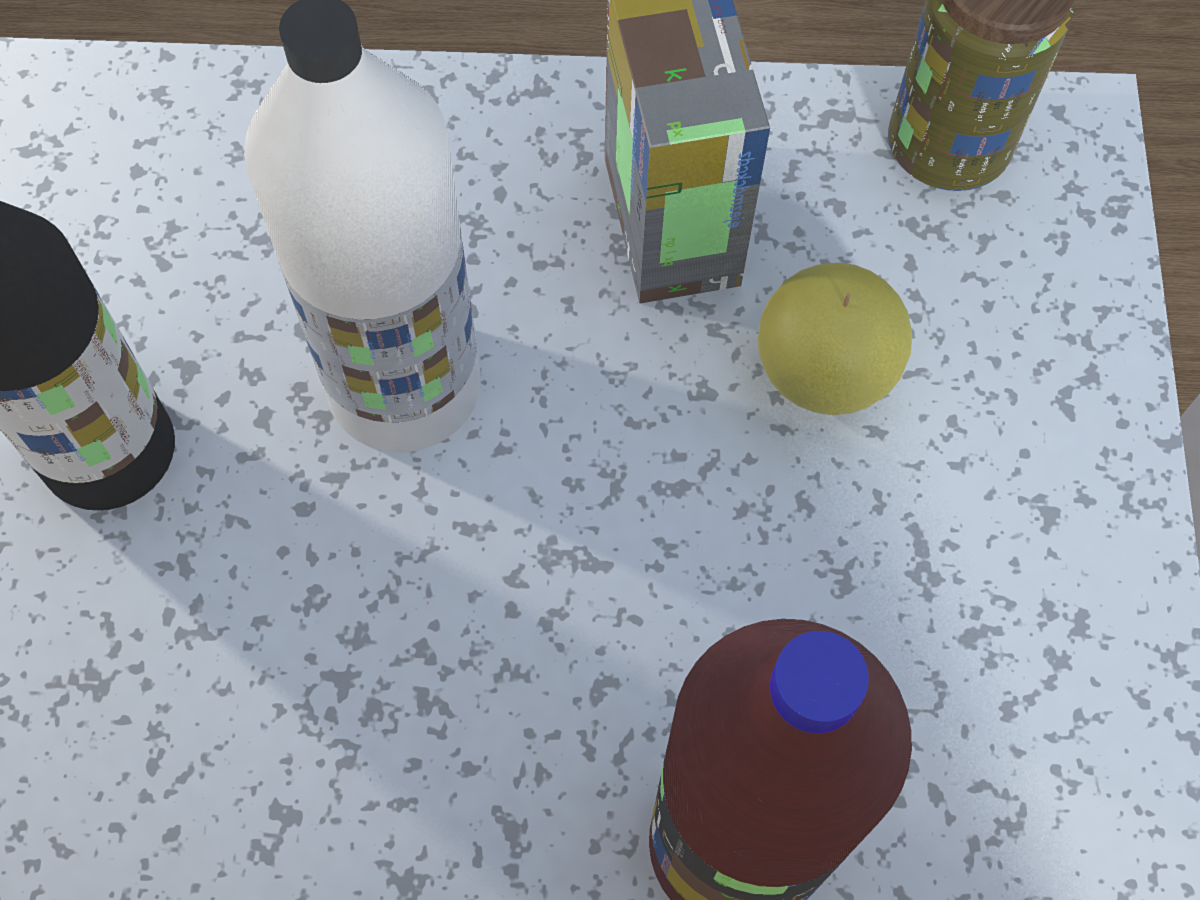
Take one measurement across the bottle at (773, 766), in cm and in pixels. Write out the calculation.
Physical size ≈ 8.5 cm
Opposite edges: (667, 744), (899, 793)
Size in the image = √((899 - 667)² + (793 - 744)²) = 237 px
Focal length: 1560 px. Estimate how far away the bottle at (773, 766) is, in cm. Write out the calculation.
Depth = focal length × physical size / size in the image = 1560 × 8.5 / 237 = 55.9 cm
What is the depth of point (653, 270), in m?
0.877
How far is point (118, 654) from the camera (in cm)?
82.3
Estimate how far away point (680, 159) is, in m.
0.781
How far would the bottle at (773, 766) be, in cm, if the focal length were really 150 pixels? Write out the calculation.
Depth = focal length × physical size / size in the image = 150 × 8.5 / 237 = 5.4 cm
